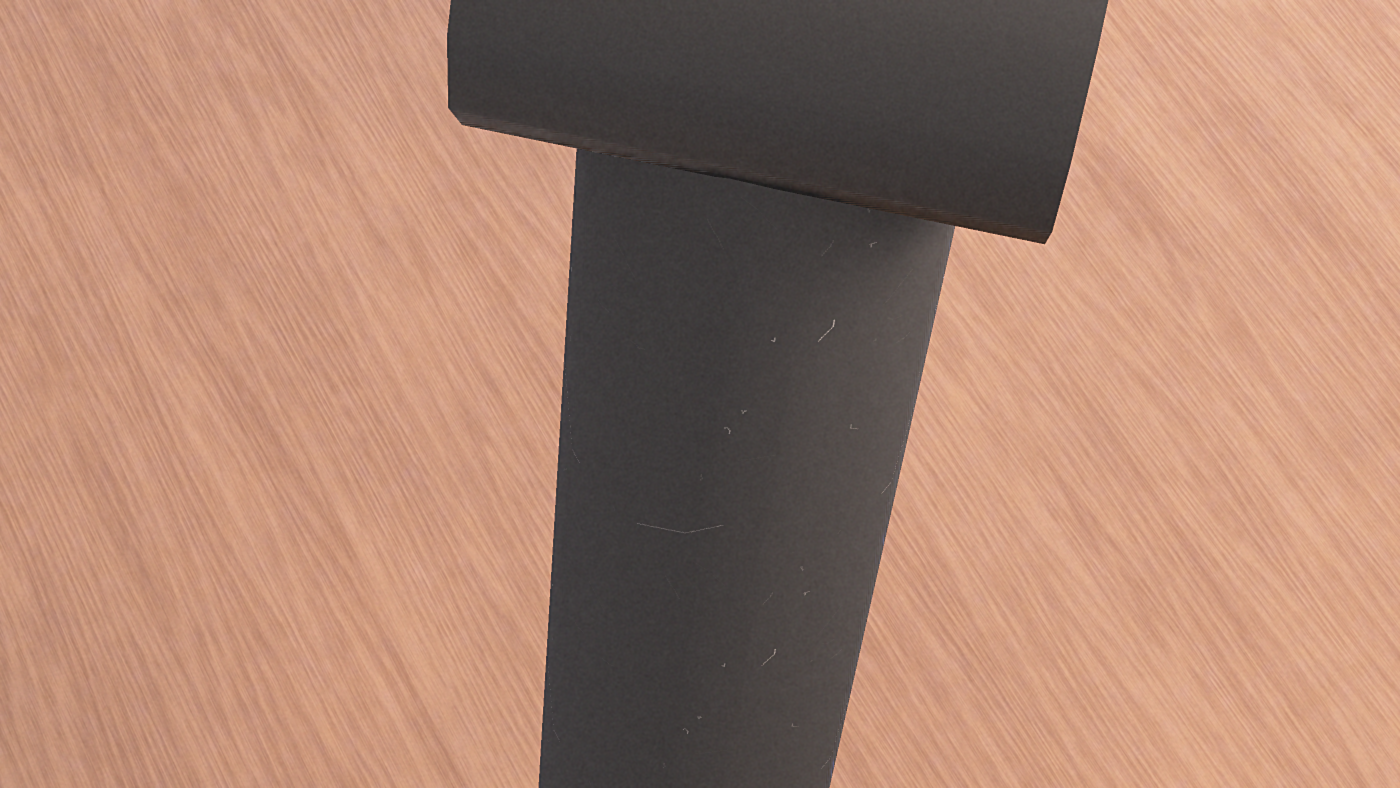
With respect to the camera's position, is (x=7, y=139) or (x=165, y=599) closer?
(x=165, y=599)

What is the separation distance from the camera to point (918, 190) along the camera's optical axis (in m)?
0.630

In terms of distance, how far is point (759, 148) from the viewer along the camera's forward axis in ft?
2.064

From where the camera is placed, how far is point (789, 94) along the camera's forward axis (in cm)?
61.4

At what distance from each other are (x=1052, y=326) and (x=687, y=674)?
700 mm

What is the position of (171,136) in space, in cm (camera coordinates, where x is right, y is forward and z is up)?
(-23.0, 152.8, 11.2)

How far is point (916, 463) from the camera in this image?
1445 mm

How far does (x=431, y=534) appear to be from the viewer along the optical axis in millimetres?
1395

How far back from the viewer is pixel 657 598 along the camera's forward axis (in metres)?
0.803

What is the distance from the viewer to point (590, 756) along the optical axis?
2.921 ft

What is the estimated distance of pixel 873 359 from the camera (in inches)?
28.37

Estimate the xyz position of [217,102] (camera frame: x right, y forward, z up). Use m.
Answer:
(-0.213, 1.545, 0.128)

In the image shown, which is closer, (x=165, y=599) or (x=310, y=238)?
(x=165, y=599)

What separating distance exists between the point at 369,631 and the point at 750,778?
50.0 centimetres

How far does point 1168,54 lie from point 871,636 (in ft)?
1.257

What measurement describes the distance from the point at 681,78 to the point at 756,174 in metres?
0.033

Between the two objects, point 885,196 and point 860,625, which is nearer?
point 885,196

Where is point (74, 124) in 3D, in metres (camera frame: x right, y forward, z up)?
(-0.272, 1.527, 0.117)

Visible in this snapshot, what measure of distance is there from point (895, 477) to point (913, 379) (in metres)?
0.056

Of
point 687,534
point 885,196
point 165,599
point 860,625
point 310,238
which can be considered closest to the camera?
point 885,196

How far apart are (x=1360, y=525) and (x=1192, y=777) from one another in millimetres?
156

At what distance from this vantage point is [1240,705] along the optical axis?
4.521ft

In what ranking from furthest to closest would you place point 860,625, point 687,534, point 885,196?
point 860,625 → point 687,534 → point 885,196
